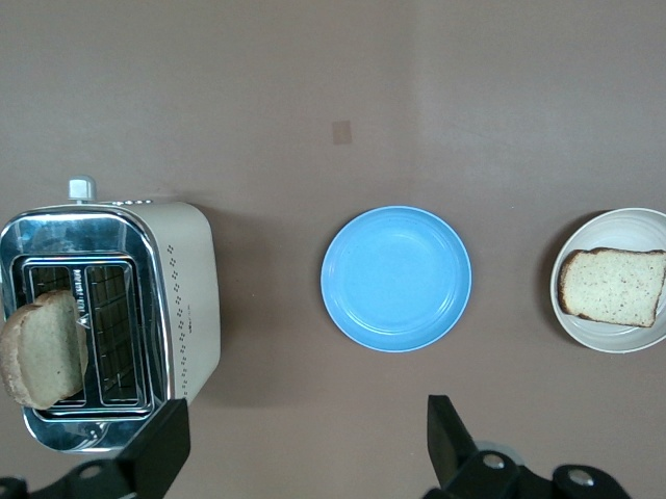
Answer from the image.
Between the slice at (x=43, y=348) and the beige plate at (x=624, y=340), the one that lies farther from the camera is the beige plate.
The camera is separated from the surface at (x=481, y=46) by fifty-one centimetres.
The camera sees the surface at (x=277, y=128) at a depth of fifty-two centimetres.
In camera coordinates, the surface at (x=447, y=269) has a depth of fifty-four centimetres.
Measured in 3D, the distance from the beige plate at (x=624, y=340) to the slice at (x=43, y=348) is sixty-nine centimetres.
The camera sees the surface at (x=343, y=159) at a depth of fifty-three centimetres.
Between the surface at (x=138, y=331) and the surface at (x=66, y=171), the one more in the foreground is the surface at (x=138, y=331).
